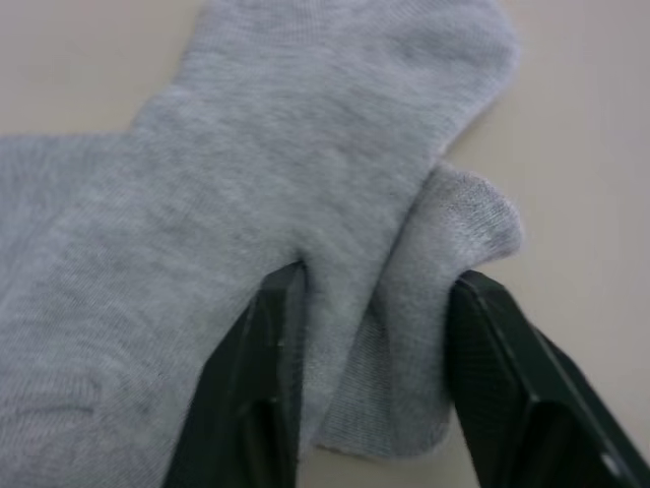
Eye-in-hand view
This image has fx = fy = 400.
At what distance from the camera does pixel (379, 258) appear in inches? Round it. Format: JSON Answer: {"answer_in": 4}
Could you estimate how far pixel (367, 97) is from the camera in inches? Round it. Format: JSON Answer: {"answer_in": 4}
I need the actual distance from pixel (367, 97) to pixel (95, 156), not the on-screen one. Answer in inches. Round it. Format: JSON Answer: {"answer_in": 3}
Estimate how far from the lens pixel (392, 318) is. Answer in inches. Round it. Format: JSON Answer: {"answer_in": 3}
distance camera pixel (331, 193)
Answer in inches. Round it. Format: JSON Answer: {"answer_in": 4}
Give the depth of pixel (95, 156) relative to the camera. Answer in inches. Round it. Format: JSON Answer: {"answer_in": 4}
Quick one: depth of pixel (40, 353) in inches? Round it. Format: JSON Answer: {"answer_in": 3}
Depth to pixel (110, 270), please. Answer in inches. Round it. Format: JSON Answer: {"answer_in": 4}
